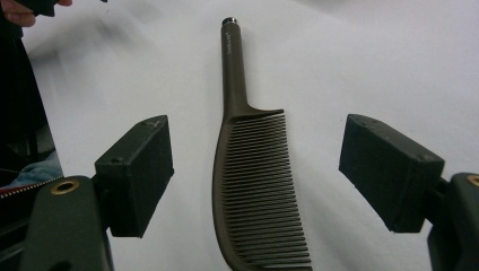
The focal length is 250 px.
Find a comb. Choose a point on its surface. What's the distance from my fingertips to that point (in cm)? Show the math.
Where the fingertips would meet: pixel (258, 149), depth ≈ 11.2 cm
Comb: pixel (257, 186), depth ≈ 15.1 cm
Forward = object depth − fingertip depth = 15.1 − 11.2 = 3.9 cm
Right of the fingertips ≈ 0.2 cm
Down from the fingertips ≈ 2.5 cm
Straight-line distance = √(forward² + right² + down²) = √(3.9² + 0.2² + 2.5²) = 4.6 cm
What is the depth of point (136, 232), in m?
0.074
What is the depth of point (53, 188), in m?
0.067
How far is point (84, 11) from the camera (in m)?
0.387
